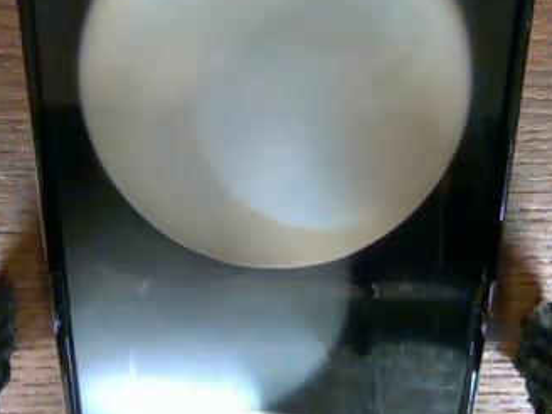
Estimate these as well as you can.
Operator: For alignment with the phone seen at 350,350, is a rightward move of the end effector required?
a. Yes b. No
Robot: a. Yes
